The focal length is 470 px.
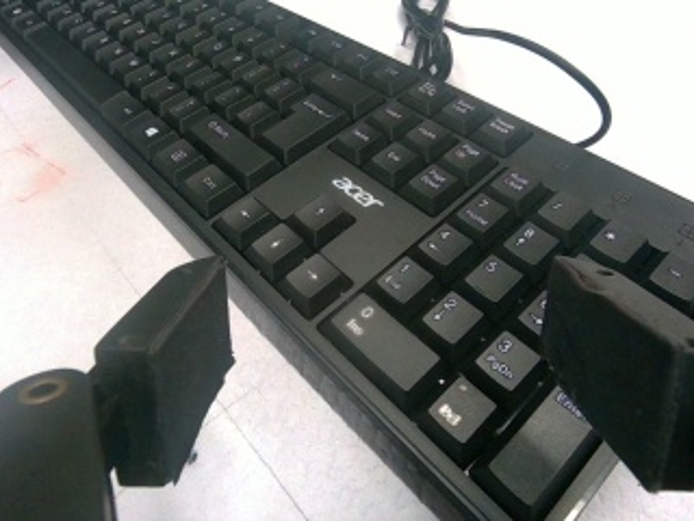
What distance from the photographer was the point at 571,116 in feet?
0.730

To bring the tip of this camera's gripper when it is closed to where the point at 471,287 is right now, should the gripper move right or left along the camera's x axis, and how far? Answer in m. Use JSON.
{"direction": "right", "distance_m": 0.030}

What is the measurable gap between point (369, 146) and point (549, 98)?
0.107m

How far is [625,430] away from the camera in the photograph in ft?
0.245

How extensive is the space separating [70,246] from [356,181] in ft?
0.395

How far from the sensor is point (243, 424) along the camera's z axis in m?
0.141

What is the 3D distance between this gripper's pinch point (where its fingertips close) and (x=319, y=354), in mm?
38

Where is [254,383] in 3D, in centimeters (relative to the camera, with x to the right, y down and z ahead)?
(-2.9, 3.9, 14.9)

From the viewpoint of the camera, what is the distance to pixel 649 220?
157 millimetres

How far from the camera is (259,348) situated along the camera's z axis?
0.513 ft

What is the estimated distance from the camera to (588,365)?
83 millimetres

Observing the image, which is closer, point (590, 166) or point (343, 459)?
point (343, 459)

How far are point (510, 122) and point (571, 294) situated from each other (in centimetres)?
11.8

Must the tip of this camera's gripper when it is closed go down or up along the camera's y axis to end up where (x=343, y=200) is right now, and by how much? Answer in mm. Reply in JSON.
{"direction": "up", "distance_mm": 28}

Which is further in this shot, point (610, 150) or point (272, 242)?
point (610, 150)

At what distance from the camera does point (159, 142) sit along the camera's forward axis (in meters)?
0.200

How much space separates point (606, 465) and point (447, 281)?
63 millimetres

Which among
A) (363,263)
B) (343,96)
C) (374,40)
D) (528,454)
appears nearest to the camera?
(528,454)

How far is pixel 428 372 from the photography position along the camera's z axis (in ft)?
0.423

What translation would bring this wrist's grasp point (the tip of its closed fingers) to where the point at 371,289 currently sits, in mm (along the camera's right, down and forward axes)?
(0, 3, 38)

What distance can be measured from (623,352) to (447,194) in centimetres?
10.1

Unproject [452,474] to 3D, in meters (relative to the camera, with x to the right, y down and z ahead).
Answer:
(0.026, 0.053, 0.116)

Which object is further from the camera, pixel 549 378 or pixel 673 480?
pixel 549 378

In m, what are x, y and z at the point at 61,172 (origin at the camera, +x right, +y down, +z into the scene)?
(-0.136, -0.042, 0.223)

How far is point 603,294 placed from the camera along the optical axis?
0.260 ft

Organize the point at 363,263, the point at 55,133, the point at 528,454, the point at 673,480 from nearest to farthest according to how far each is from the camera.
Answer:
the point at 673,480, the point at 528,454, the point at 363,263, the point at 55,133

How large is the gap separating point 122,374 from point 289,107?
0.549ft
